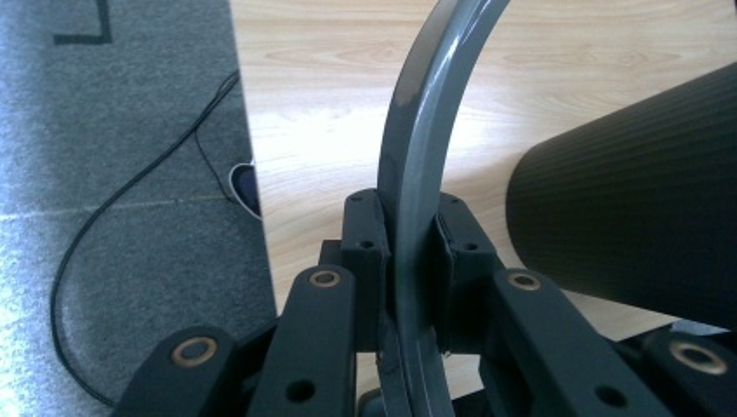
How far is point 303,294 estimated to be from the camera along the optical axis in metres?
0.07

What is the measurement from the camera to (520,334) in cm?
6.1

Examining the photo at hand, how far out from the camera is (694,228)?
0.26 metres

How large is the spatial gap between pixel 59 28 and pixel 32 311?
0.66m

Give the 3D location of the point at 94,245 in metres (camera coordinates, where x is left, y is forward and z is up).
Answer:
(0.641, 0.877, -0.087)

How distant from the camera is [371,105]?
1.378 feet

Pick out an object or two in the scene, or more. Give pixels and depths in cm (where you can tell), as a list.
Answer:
- bucket wall (635, 228): 30.1 cm
- grey ring band (414, 174)
- black cable (105, 207)

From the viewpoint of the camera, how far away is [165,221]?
36.43 inches

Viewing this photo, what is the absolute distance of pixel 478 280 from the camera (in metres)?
0.08

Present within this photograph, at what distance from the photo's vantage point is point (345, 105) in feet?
1.35

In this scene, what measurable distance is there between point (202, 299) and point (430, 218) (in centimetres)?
97.3

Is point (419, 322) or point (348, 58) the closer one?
point (419, 322)

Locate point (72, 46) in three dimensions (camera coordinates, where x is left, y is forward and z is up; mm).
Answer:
(702, 887, 386)

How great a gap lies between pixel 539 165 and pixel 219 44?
90.1 centimetres

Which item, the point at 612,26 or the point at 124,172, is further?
the point at 124,172

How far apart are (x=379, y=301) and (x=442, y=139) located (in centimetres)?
3.9

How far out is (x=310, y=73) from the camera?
402 millimetres

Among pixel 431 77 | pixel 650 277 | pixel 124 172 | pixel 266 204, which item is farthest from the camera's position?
pixel 124 172
